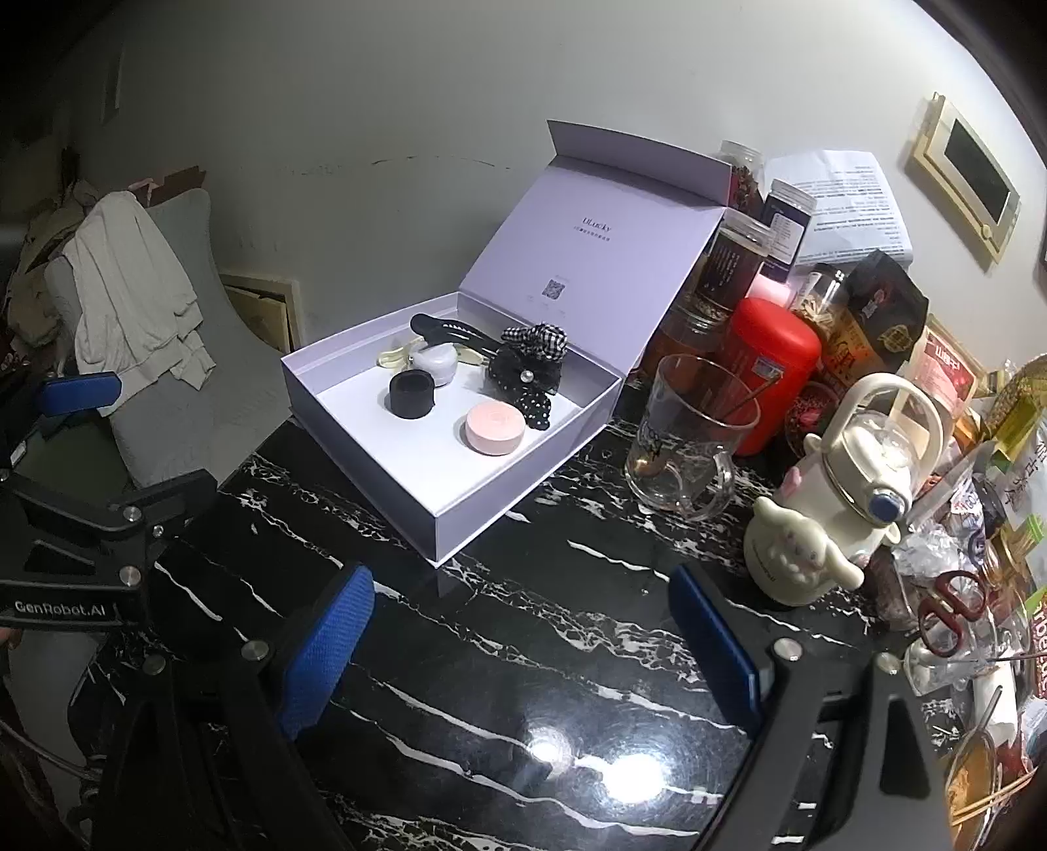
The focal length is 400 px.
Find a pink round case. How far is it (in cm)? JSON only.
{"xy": [496, 427], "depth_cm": 33.9}
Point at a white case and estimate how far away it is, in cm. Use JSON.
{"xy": [432, 362], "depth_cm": 37.3}
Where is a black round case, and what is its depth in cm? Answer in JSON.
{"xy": [413, 395], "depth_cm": 34.7}
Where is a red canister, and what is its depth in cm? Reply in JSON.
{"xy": [773, 367], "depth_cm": 31.8}
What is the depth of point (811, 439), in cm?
24.9
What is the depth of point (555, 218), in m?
0.399
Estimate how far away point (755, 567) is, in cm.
27.8
